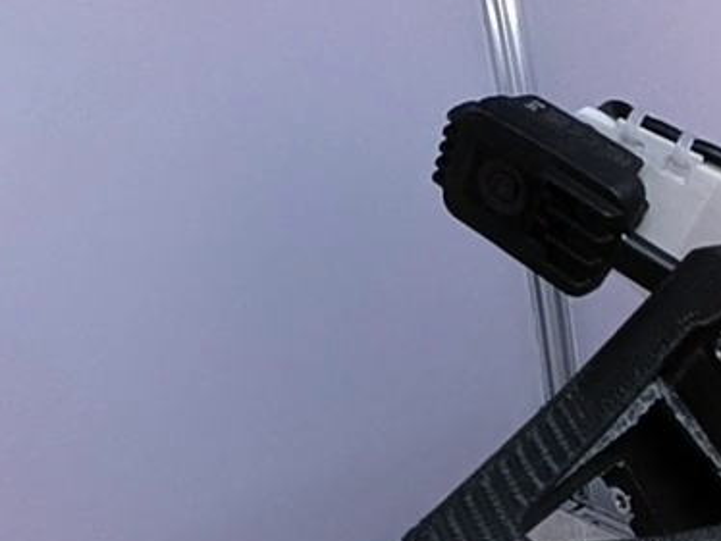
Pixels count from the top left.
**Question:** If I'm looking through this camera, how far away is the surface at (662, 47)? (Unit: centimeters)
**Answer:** 53.2 centimeters

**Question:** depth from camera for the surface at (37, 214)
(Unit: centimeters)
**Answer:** 51.0 centimeters

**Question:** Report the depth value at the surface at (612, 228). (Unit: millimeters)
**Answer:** 148 millimeters

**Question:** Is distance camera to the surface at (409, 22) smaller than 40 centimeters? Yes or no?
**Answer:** no

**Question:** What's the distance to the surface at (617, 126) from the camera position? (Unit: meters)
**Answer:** 0.157 meters

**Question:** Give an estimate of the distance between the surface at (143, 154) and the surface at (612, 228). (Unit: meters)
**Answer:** 0.474 meters

